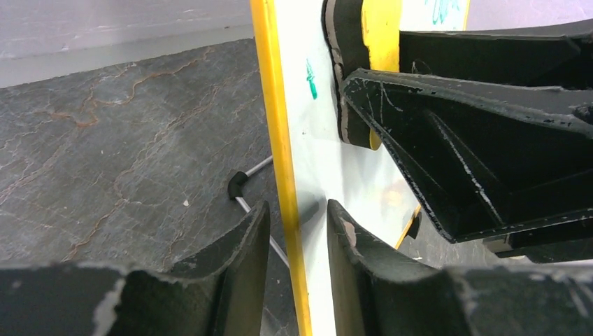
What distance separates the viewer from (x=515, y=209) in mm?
105

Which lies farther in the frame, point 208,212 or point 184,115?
point 184,115

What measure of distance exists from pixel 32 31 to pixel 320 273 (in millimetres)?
248

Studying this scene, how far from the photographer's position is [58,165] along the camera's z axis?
191mm

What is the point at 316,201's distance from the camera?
0.458 ft

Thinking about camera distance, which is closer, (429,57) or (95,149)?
(429,57)

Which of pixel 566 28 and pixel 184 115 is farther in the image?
pixel 184 115

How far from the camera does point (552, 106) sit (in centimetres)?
8.5

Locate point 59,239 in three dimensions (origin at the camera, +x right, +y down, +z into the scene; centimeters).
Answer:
(-14.3, 4.1, 17.7)

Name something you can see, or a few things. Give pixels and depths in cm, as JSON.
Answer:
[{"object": "eraser", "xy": [382, 35], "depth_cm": 12.1}]

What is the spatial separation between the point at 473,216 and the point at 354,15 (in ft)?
0.30

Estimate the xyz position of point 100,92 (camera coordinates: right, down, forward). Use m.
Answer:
(-0.150, -0.057, 0.223)

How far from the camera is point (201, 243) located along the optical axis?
223 millimetres

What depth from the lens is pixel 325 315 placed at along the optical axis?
0.584 feet

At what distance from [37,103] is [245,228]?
0.19 meters

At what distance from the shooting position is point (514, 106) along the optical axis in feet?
0.29

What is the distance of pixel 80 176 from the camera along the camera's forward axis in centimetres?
19.5

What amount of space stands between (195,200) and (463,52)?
199 millimetres
